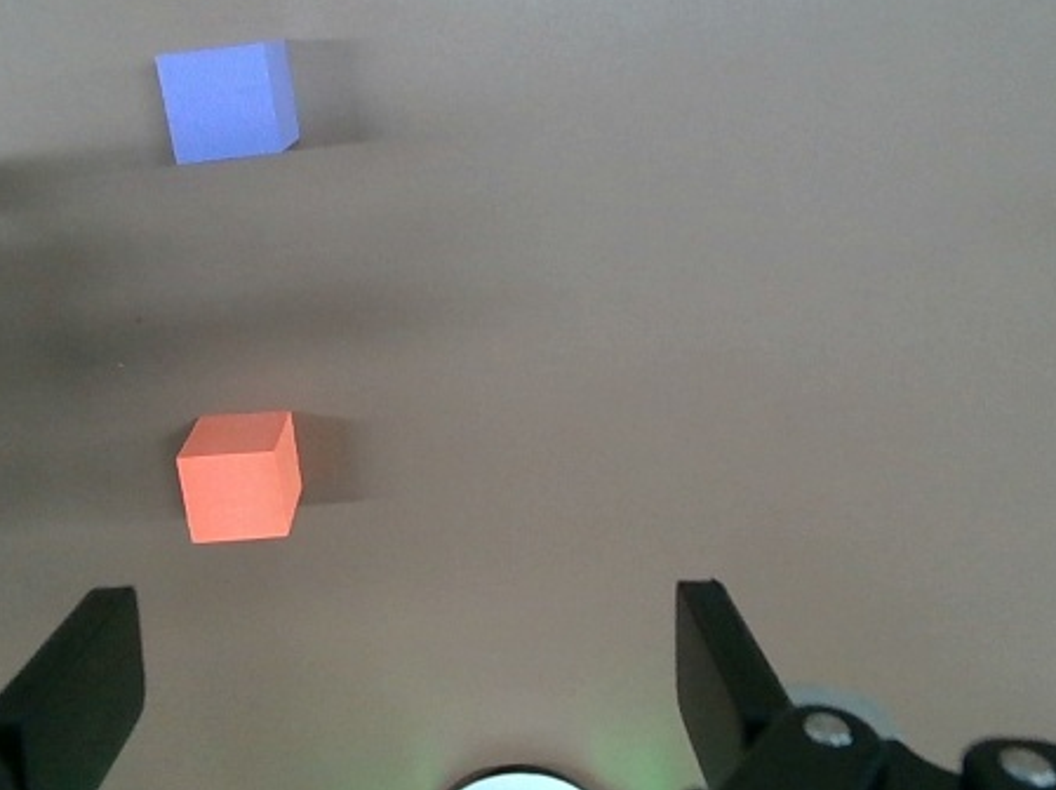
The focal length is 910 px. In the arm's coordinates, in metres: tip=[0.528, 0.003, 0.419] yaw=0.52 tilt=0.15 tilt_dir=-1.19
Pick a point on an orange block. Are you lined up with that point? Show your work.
Orange block: at (236, 462)
Spot straight below the gripper: (458, 183)
Offset right in the image ≈ -0.137 m
Offset up in the image ≈ -0.161 m
Image right, in the arm's axes = (cos(yaw), sin(yaw)) = (cos(0.52), sin(0.52)) = (0.868, 0.497)
Image up, in the arm's axes = (-sin(yaw), cos(yaw)) = (-0.497, 0.868)
Move = offset right × image right + offset up × image up = -0.137 × (0.868, 0.497) + (-0.161) × (-0.497, 0.868) = (-0.039, -0.208) m
Target = tip + move = (0.528, 0.003) + (-0.039, -0.208) = (0.489, -0.205) m
Distance to move = √((-0.039)² + (-0.208)²) = 0.212 m
Lined up (within 0.02 m)? 0.212 ≥ 0.02, so no
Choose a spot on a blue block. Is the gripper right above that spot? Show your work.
Blue block: at (231, 97)
Spot straight below the gripper: (458, 183)
Offset right in the image ≈ -0.121 m
Offset up in the image ≈ 0.060 m
Image right, in the arm's axes = (cos(yaw), sin(yaw)) = (cos(0.52), sin(0.52)) = (0.868, 0.497)
Image up, in the arm's axes = (-sin(yaw), cos(yaw)) = (-0.497, 0.868)
Move = offset right × image right + offset up × image up = -0.121 × (0.868, 0.497) + 0.060 × (-0.497, 0.868) = (-0.135, -0.008) m
Target = tip + move = (0.528, 0.003) + (-0.135, -0.008) = (0.393, -0.005) m
Distance to move = √((-0.135)² + (-0.008)²) = 0.135 m
Lined up (within 0.02 m)? 0.135 ≥ 0.02, so no
